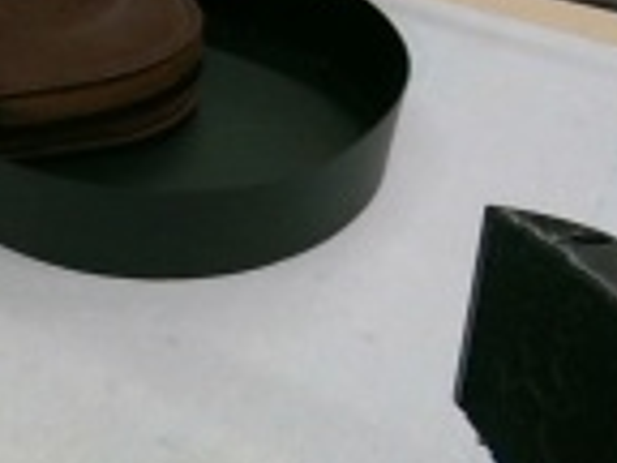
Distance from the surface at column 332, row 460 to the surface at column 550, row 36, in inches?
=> 9.2 in
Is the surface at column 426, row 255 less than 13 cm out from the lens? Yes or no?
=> No
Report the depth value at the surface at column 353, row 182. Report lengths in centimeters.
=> 26.7 cm
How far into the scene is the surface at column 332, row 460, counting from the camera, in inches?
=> 8.3 in
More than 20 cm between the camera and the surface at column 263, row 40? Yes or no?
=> Yes
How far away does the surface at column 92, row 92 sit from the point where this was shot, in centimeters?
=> 27.8 cm
